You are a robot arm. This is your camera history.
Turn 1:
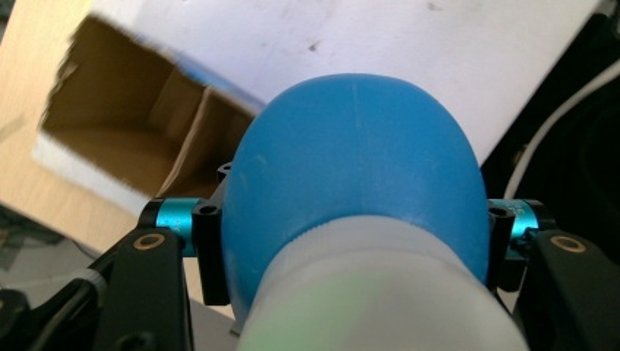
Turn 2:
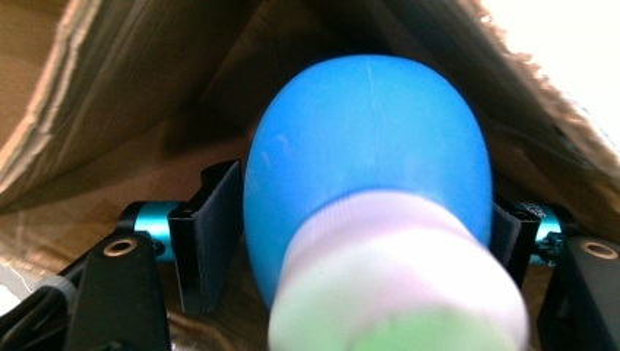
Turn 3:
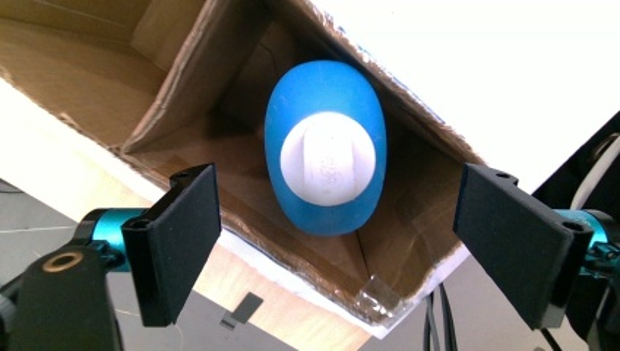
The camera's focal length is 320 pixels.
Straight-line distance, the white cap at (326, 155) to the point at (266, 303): 13 inches.
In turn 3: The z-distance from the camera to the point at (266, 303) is 15 inches.
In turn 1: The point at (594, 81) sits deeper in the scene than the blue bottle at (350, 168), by 15 inches.
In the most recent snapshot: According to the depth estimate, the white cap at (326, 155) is 4 inches from the camera.
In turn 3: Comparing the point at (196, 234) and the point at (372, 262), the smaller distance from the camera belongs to the point at (196, 234).
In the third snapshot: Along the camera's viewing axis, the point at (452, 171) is 7 inches out.
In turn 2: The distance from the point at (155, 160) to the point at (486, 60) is 4 inches.
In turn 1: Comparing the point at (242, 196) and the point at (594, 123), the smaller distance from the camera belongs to the point at (242, 196).
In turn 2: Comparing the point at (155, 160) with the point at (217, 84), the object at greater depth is the point at (217, 84).
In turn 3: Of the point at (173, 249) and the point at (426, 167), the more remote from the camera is the point at (426, 167).
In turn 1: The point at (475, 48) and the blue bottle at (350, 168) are 15 inches apart.
